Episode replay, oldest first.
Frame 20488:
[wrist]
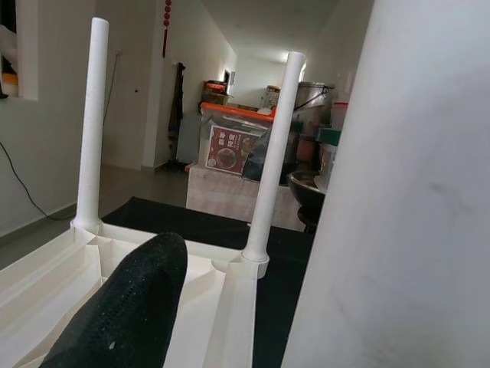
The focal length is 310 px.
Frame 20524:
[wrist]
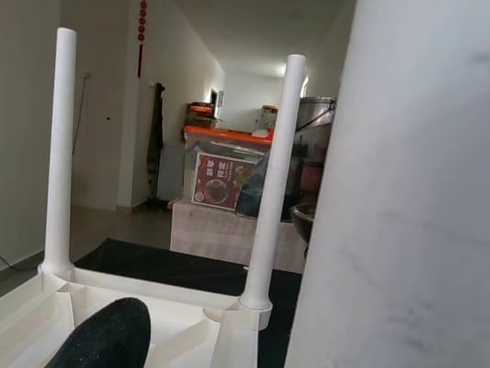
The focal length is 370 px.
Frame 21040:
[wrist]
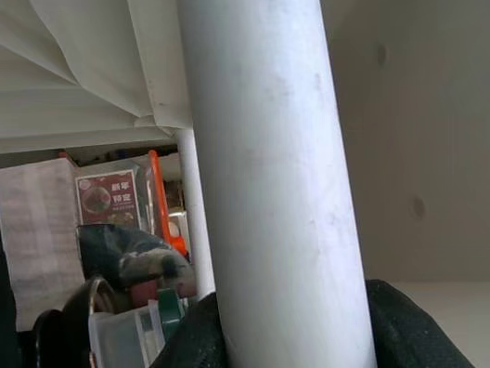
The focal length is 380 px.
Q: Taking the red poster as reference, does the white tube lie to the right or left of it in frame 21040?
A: right
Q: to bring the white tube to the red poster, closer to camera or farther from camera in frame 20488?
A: farther
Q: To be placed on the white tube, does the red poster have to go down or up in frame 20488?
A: down
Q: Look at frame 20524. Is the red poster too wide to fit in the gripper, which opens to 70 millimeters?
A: yes
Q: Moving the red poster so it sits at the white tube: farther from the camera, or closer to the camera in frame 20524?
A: closer
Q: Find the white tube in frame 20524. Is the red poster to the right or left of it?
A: right
